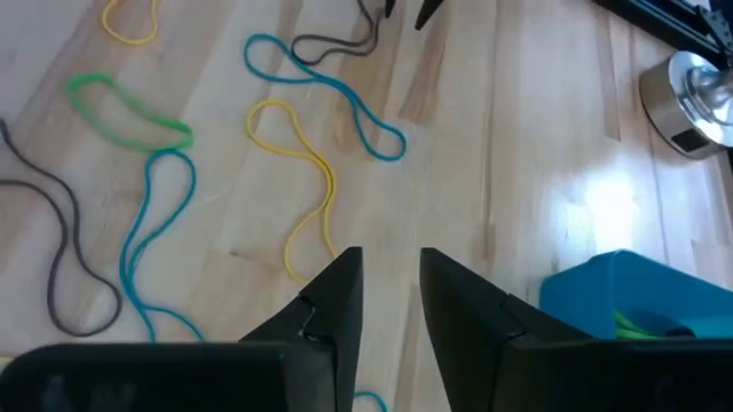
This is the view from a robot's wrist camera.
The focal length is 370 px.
(1) how far to the bin at (641, 300) from gripper tips in each direction
[A] 8.6 in to the left, then 5.0 in down, then 6.4 in forward
[B] 8.6 in to the left, then 5.0 in up, then 6.4 in forward
[C] 8.6 in to the right, then 5.0 in up, then 6.4 in forward
[D] 8.6 in to the right, then 5.0 in down, then 6.4 in forward
Solution: [D]
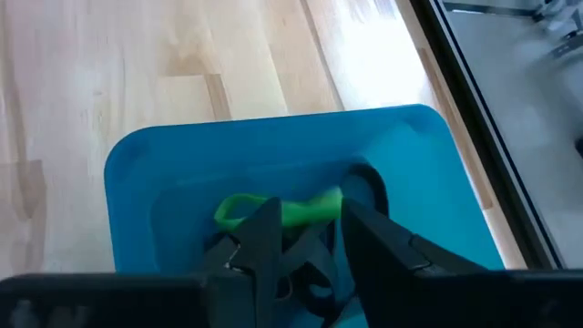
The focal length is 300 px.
(2) how far to the bin at (182, 156) from gripper tips in each direction
[A] 2.5 in to the right, then 0.3 in up, then 1.7 in forward
[B] 2.5 in to the left, then 0.3 in up, then 1.7 in forward
Solution: [B]
